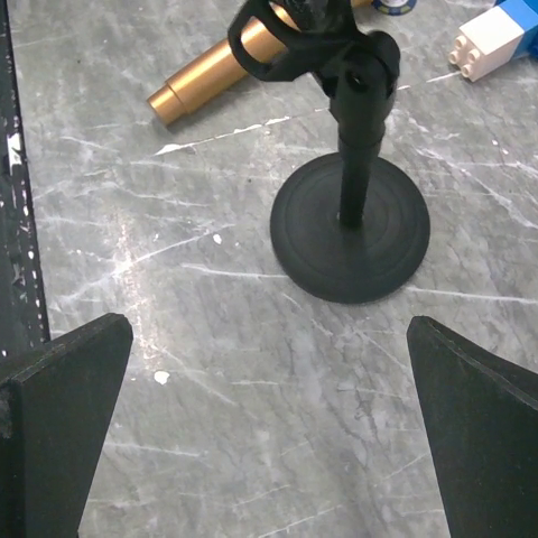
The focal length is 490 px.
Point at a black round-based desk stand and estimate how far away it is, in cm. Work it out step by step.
Location: (352, 262)
Opposite edges: (270, 228), (429, 228)
Size in the image = 429 - 270 = 159 px
Real size ~ 11.4 cm
Distance from the camera = focal length * real size / size in the image = 490 * 11.4 / 159 = 35.1 cm
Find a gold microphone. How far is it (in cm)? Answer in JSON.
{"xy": [213, 72], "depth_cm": 37.7}
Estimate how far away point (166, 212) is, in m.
0.372
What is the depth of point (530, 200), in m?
0.362
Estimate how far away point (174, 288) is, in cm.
35.4
